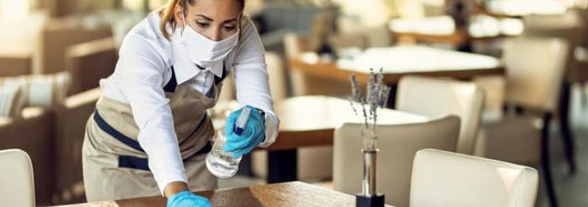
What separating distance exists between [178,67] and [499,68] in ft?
12.7

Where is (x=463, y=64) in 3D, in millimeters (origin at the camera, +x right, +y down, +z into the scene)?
(937, -213, 7065)

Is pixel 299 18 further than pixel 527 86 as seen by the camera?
Yes

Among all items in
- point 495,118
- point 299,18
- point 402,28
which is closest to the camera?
point 495,118

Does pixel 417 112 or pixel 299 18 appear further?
pixel 299 18

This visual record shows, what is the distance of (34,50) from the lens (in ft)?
34.0

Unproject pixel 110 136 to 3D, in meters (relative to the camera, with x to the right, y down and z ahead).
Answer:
(-0.54, 0.10, 3.76)

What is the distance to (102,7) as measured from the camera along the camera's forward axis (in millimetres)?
13372

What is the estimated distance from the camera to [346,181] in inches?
170

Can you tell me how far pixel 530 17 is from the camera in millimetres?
10686

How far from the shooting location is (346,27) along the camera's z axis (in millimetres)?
9589

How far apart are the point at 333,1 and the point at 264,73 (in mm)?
9915

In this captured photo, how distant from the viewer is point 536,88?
7208mm

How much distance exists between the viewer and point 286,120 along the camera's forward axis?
5043 millimetres

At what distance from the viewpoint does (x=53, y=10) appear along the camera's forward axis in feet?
39.8

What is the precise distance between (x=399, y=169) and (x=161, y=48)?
45.8 inches

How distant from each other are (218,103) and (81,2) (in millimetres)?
6961

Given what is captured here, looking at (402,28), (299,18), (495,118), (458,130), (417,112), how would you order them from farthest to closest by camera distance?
(299,18) > (402,28) > (495,118) > (417,112) > (458,130)

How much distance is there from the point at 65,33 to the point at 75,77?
2208 mm

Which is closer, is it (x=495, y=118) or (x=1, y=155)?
(x=1, y=155)

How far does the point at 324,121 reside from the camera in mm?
5015

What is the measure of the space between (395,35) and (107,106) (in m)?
6.33

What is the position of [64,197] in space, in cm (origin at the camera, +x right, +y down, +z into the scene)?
(-113, 47, 632)
